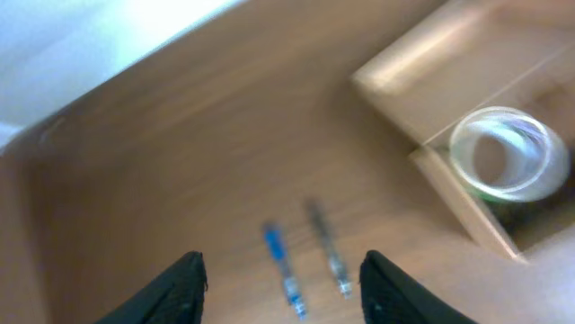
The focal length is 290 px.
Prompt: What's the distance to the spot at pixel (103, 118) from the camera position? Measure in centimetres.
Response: 55.2 cm

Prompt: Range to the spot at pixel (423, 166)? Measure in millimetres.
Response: 390 mm

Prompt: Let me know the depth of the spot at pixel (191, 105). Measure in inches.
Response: 19.7 in

